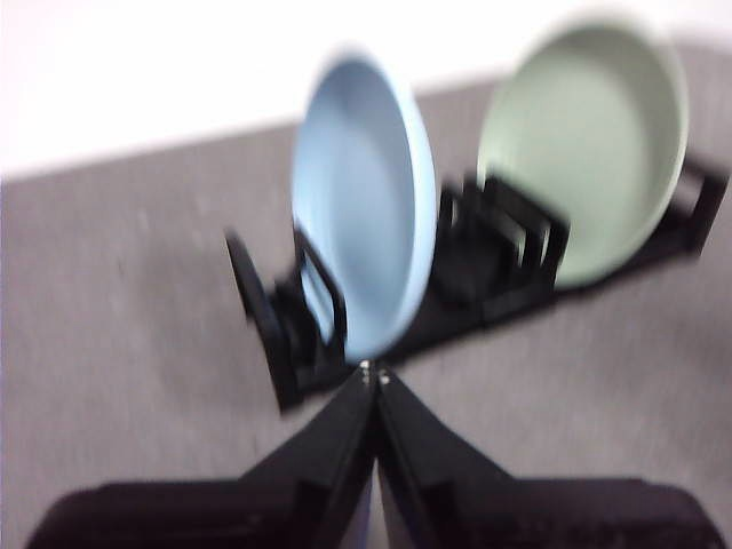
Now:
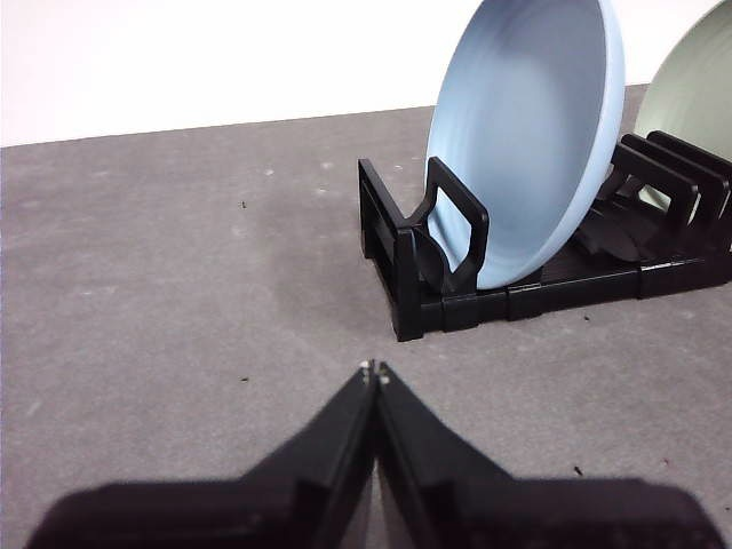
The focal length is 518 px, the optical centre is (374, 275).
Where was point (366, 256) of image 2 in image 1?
[247, 320]
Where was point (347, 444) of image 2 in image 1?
on the gripper
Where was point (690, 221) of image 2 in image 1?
[519, 265]
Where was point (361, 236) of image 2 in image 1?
[241, 298]
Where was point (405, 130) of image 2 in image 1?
[281, 154]
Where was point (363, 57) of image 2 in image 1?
[230, 78]
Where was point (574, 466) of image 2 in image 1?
hidden
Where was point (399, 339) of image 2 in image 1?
[281, 412]
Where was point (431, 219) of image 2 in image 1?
[304, 277]
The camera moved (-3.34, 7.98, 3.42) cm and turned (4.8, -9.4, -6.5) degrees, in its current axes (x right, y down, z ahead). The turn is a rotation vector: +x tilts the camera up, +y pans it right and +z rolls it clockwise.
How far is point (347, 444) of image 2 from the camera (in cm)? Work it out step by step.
Match in image 1: it moves with the camera, so can't triangulate
Depth by eye ≈ 8.9 cm
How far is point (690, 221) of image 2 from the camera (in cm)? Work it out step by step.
Match in image 1: (519, 265)
Lens distortion: small
Corrected for the turn = (519, 265) rotated by (-4.8, 9.4, 6.5) degrees = (614, 332)
Parallax in y = 332 − 221 = 111 px
Pixels from centre = 332 − 275 = 57 px
Depth = (focal length × move down − pixels from centre × move ahead) ÷ parallax = (518 × 7.98 − 57 × 3.42) ÷ 111 = (4133.64 − 194.94) ÷ 111 = 3938.7 ÷ 111 = 35.5 cm
